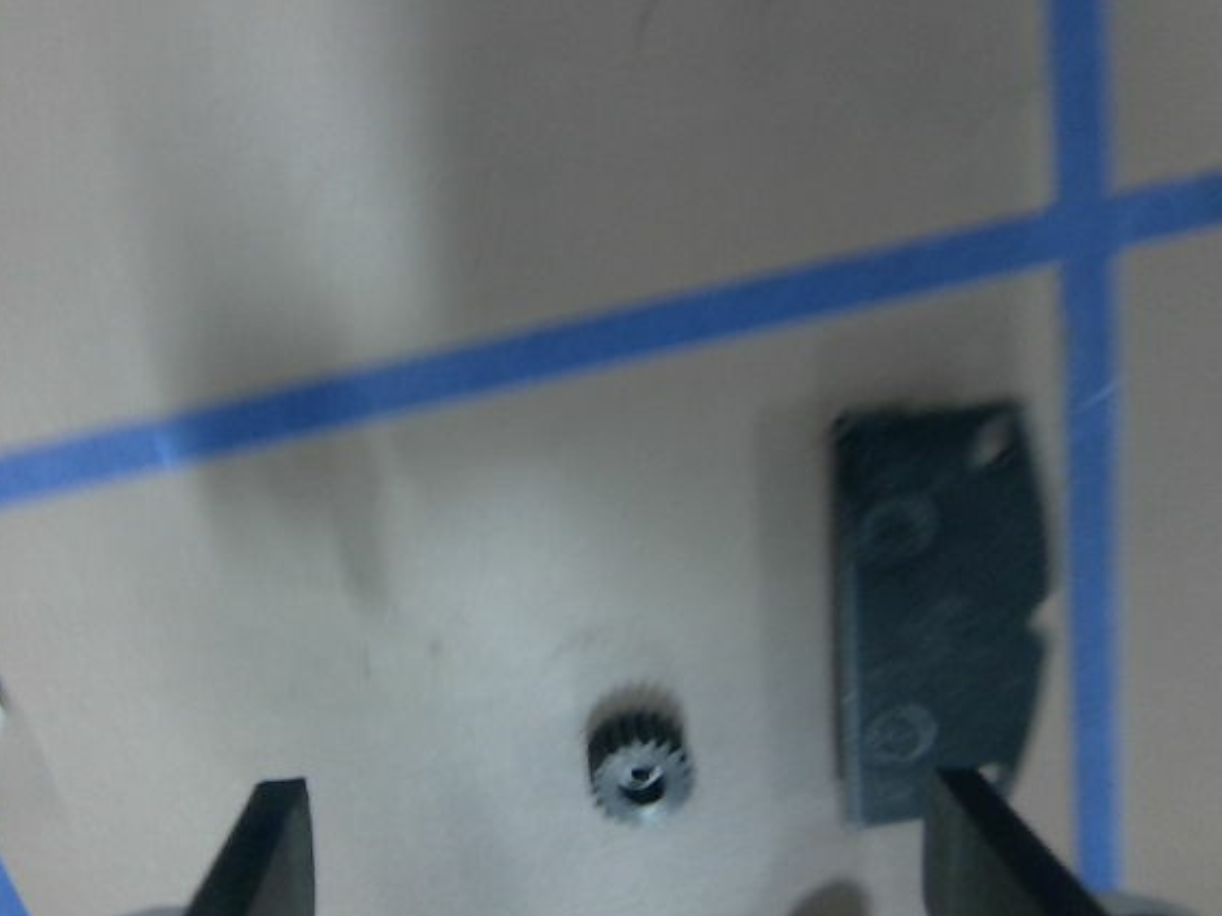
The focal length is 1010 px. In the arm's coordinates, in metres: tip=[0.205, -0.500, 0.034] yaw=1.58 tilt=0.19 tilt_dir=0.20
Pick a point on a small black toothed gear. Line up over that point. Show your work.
Small black toothed gear: pixel (641, 767)
Where the gripper would land: (586, 649)
Offset right in the picture: about 0.011 m
Offset up in the picture: about -0.024 m
Picture right, in the arm's axes = (cos(yaw), sin(yaw)) = (cos(1.58), sin(1.58)) = (-0.009, 1.000)
Picture up, in the arm's axes = (-sin(yaw), cos(yaw)) = (-1.000, -0.009)
Move = offset right * picture right + offset up * picture up = 0.011 * (-0.009, 1.000) + (-0.024) * (-1.000, -0.009) = (0.024, 0.011) m
Target = tip + move = (0.205, -0.500) + (0.024, 0.011) = (0.229, -0.489) m
Distance to move = sqrt(0.024^2 + 0.011^2) = 0.026 m
Lined up before moving (within 0.02 m)? 0.026 >= 0.02, so no
